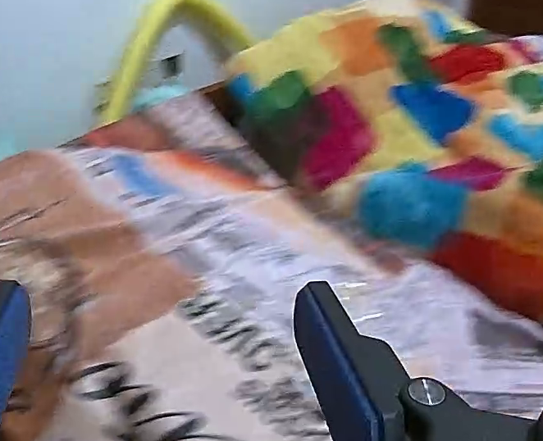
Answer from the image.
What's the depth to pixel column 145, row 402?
43.7 centimeters
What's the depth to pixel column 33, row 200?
57.7 centimeters
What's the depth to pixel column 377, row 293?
53.7 centimeters
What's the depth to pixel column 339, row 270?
56.6 centimeters
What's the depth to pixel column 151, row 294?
53.1 centimeters
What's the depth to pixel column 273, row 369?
46.5 centimeters
